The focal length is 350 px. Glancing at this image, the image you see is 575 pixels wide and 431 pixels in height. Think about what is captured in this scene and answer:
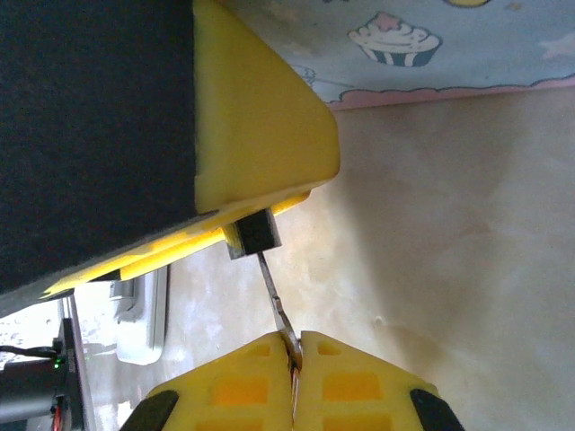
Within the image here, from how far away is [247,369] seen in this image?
0.235ft

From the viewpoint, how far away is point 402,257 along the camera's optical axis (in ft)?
0.31

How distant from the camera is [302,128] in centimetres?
6.6

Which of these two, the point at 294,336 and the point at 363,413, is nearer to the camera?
the point at 363,413

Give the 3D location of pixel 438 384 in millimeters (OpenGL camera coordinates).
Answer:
(35, -38, -81)

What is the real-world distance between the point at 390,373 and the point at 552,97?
0.07m

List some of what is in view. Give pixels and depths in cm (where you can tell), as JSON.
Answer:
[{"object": "key", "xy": [276, 301]}, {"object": "tin box", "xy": [431, 46], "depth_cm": 6.3}, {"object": "padlock", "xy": [252, 232], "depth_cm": 7.3}]

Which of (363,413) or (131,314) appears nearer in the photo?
(363,413)

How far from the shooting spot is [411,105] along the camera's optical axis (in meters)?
0.10

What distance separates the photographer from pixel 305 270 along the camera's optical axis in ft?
0.40

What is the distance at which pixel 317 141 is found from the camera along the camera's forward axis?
69mm

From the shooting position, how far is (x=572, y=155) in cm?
6.7

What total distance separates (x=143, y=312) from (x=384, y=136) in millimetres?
175

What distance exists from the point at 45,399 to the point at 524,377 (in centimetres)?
48.9

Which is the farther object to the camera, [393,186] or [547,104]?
[393,186]

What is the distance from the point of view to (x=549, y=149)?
0.07 metres

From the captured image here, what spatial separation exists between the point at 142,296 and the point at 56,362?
31.0cm

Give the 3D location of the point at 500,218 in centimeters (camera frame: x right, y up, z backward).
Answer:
(4.6, 0.0, -7.6)
